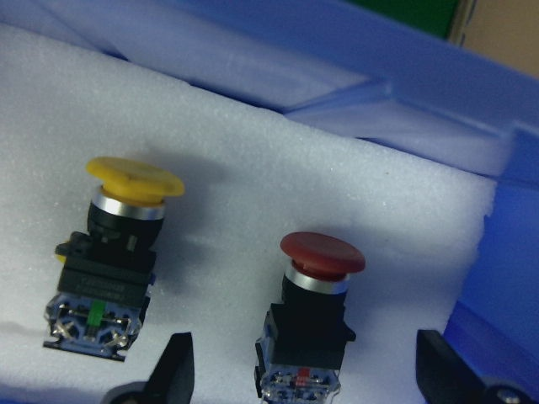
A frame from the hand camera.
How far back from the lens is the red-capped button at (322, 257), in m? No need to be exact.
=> That's 0.17 metres.
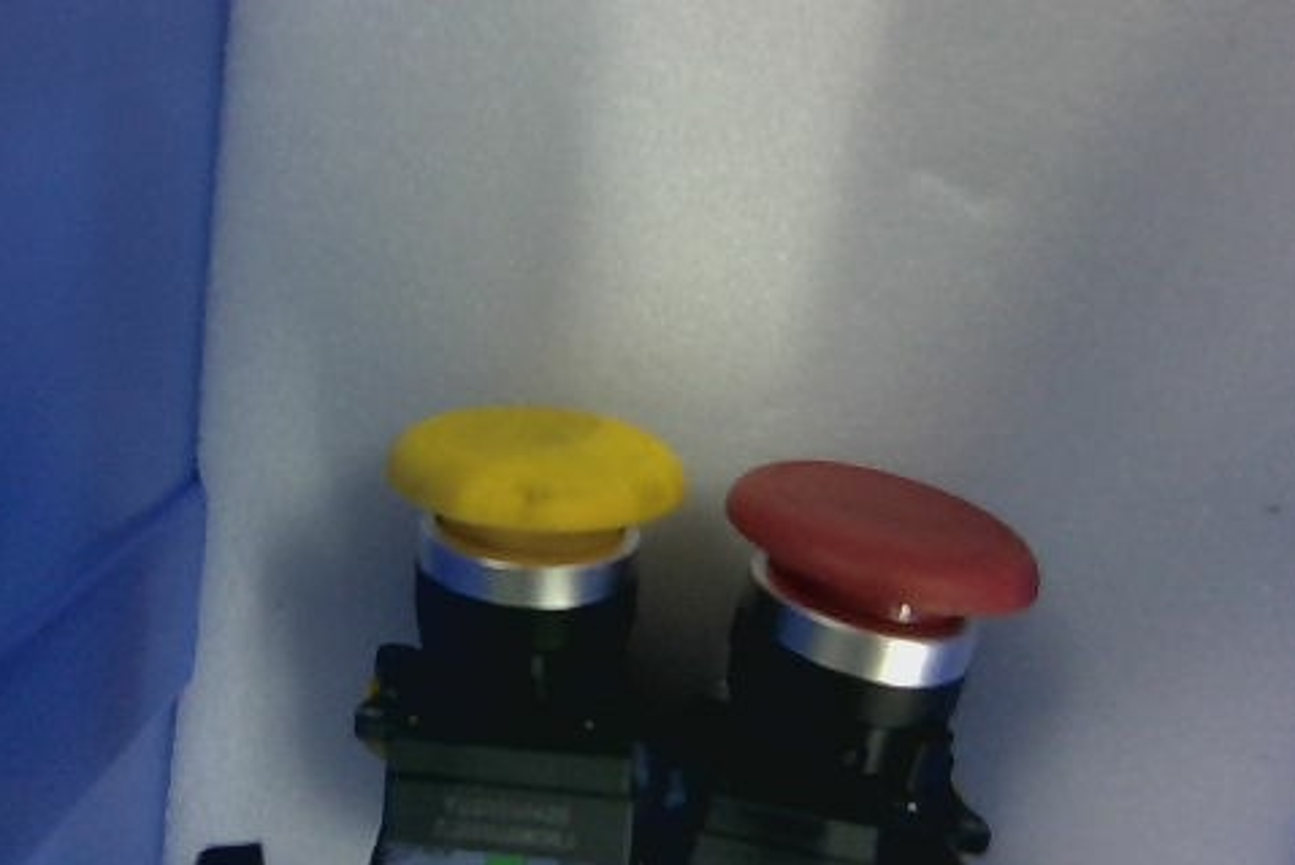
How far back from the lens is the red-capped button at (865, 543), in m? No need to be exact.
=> That's 0.16 metres.
